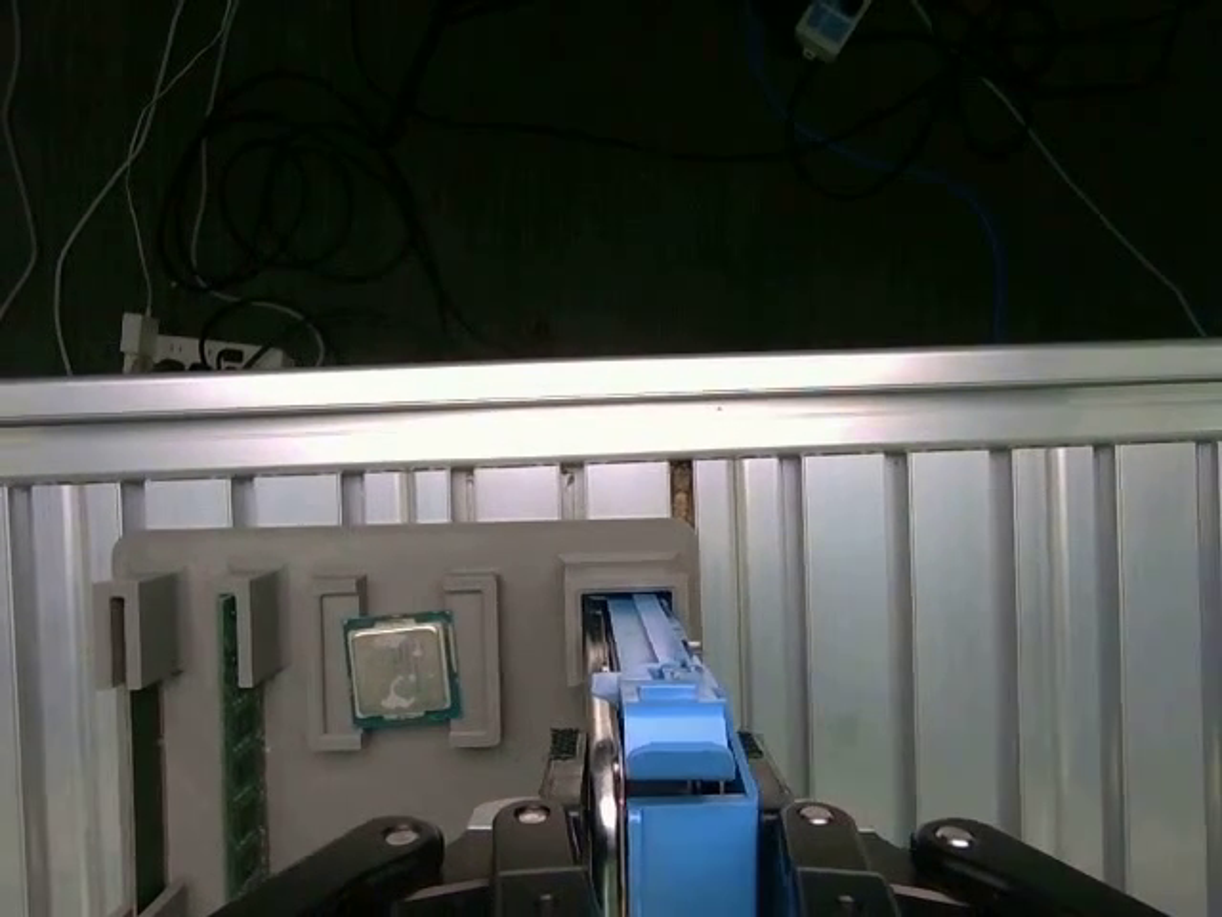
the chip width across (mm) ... 37
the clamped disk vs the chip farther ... chip
